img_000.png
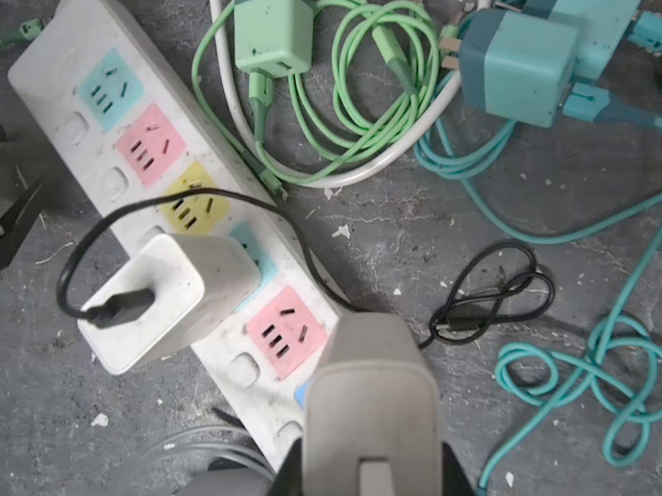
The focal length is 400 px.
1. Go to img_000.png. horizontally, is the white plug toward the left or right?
left
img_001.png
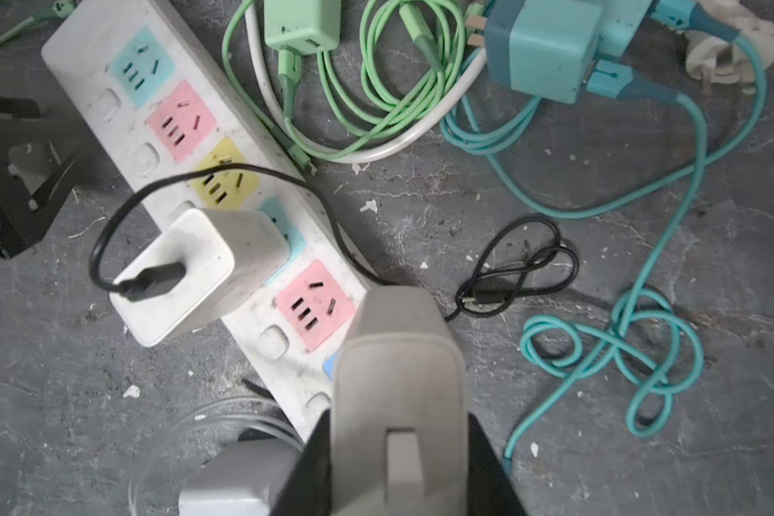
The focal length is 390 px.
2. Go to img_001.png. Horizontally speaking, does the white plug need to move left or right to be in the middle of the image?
right
